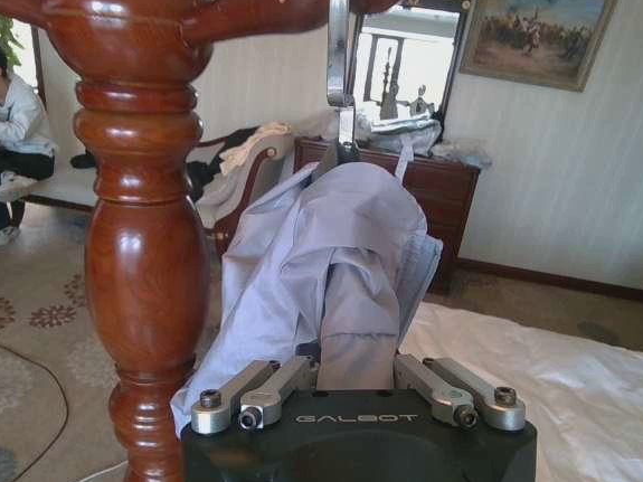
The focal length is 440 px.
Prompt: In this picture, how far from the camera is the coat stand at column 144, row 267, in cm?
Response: ~27.0cm

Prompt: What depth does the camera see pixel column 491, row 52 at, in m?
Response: ~2.933m

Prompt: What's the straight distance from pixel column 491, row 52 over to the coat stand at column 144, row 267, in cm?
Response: ~319.7cm

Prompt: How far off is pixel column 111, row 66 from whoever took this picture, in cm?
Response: ~22.5cm

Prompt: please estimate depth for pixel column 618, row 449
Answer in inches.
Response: ~39.7in

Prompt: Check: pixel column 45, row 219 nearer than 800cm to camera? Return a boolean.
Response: true

